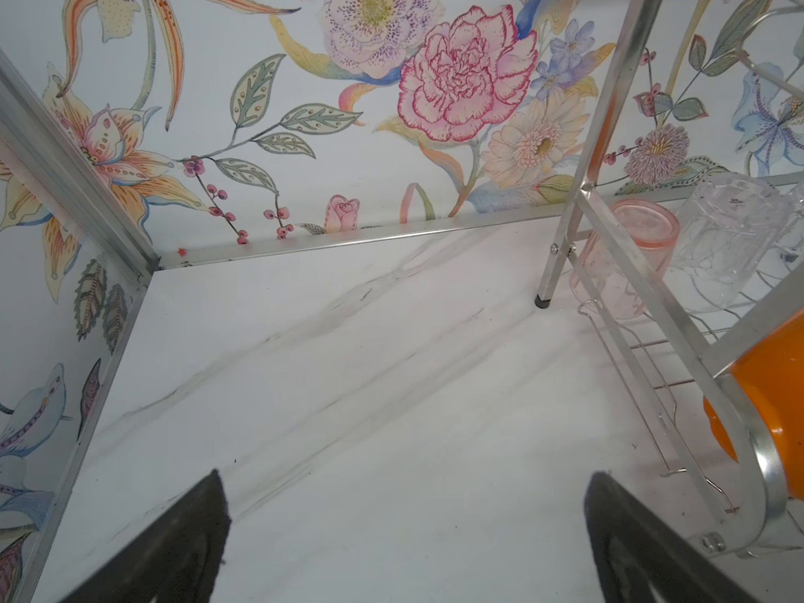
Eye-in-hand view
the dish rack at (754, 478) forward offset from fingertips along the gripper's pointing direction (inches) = 2.3
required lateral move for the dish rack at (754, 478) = right
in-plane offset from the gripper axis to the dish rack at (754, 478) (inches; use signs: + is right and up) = 6.8, -2.8
